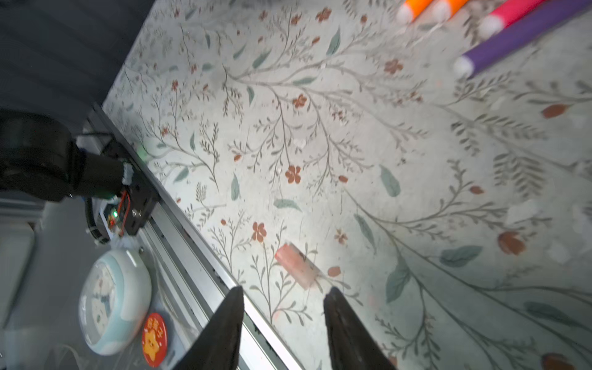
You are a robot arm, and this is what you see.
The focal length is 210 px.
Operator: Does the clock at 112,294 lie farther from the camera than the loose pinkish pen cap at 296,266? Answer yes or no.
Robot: Yes
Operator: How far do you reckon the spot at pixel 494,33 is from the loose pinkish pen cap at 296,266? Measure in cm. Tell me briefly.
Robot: Estimated: 21.0 cm.
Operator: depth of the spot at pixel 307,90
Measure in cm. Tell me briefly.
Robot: 21.5 cm from the camera.
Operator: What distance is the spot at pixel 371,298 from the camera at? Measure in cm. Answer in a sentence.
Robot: Its depth is about 15.0 cm.
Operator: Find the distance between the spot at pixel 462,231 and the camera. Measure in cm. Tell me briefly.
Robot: Somewhere near 13.4 cm.
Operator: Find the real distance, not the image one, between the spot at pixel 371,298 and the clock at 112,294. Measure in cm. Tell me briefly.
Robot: Around 29.4 cm.
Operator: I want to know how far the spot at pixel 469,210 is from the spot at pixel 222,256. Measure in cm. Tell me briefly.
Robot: approx 21.3 cm
